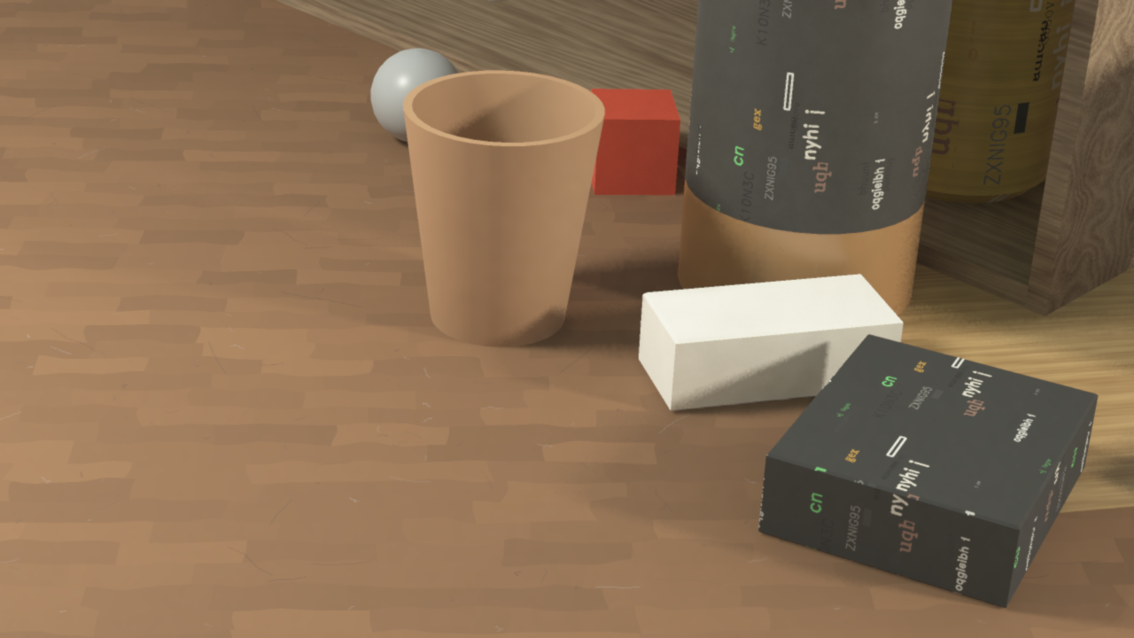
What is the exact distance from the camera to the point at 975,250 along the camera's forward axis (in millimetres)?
781

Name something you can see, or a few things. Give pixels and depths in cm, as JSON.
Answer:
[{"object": "cup", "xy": [500, 198], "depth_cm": 68.0}]

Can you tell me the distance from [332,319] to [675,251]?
5.59 inches

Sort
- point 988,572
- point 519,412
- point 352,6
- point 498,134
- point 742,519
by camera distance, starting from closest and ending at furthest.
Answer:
point 988,572 < point 742,519 < point 519,412 < point 498,134 < point 352,6

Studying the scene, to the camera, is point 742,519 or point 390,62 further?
point 390,62

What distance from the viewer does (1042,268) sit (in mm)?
748

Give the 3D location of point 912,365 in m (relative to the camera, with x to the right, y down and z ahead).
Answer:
(0.111, 0.015, 0.657)

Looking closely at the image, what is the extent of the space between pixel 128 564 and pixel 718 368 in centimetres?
20.4

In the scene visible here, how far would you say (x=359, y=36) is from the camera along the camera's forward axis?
985 millimetres

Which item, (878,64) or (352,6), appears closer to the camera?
(878,64)

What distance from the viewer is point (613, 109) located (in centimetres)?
82.8

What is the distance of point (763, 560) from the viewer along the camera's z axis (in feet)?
1.987

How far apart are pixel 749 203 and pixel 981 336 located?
0.100m

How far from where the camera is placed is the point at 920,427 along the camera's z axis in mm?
622

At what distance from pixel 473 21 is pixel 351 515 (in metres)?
0.419

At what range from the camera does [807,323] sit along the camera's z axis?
68.1 cm

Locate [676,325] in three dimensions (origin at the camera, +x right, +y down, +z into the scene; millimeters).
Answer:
(36, 2, 676)

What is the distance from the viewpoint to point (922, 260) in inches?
30.96
